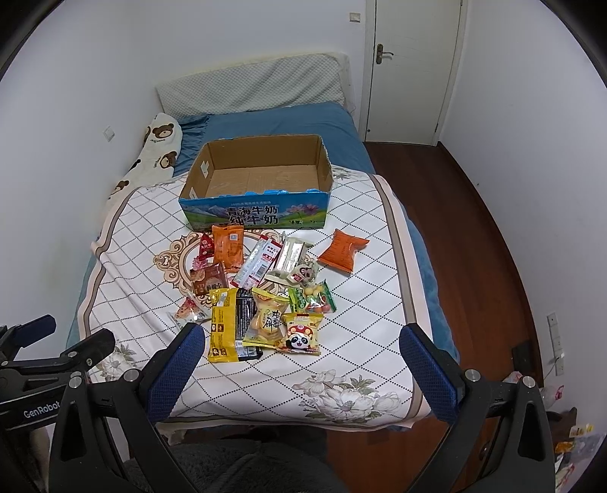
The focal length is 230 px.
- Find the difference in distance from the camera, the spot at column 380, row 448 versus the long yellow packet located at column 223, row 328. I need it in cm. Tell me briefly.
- Around 33 centimetres, I think.
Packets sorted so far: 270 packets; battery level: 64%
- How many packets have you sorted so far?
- 270 packets
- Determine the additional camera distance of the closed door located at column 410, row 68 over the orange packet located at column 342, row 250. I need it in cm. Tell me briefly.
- It's 72 centimetres deeper.
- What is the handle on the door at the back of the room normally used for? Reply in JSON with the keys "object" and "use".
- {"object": "door handle", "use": "opening and closing the door"}
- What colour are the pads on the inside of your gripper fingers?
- Dark blue
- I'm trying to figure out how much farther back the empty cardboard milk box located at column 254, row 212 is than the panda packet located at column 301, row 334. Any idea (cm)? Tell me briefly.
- Around 7 centimetres, I think.
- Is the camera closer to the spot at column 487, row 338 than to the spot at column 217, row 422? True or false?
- false
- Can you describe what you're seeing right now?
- I see a small bedroom where a bed is covered with a patterned cloth, with an open cardboard box and a pile of colourful snack packets on top, and my gripper arms in the foreground.
